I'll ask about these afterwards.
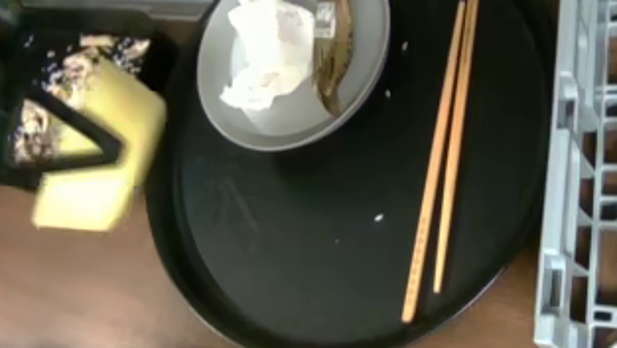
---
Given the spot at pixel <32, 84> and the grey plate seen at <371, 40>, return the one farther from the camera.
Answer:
My answer is the grey plate seen at <371, 40>.
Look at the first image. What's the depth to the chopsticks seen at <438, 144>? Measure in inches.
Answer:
18.0 inches from the camera.
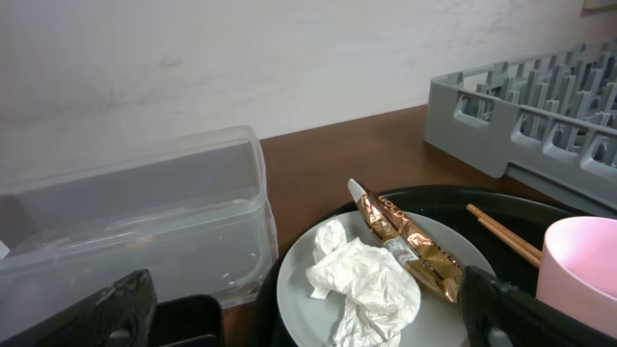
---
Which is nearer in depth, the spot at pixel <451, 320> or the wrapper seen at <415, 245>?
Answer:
The spot at pixel <451, 320> is closer.
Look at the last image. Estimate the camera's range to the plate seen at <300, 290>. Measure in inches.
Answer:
Estimated at 11.4 inches.
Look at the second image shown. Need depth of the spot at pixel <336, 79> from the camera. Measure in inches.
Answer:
Roughly 24.1 inches.
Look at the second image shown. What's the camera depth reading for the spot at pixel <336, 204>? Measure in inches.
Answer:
16.4 inches.
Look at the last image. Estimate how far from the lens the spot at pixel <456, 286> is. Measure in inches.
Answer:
Roughly 9.8 inches.
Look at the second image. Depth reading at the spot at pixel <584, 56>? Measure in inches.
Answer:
The depth is 23.0 inches.
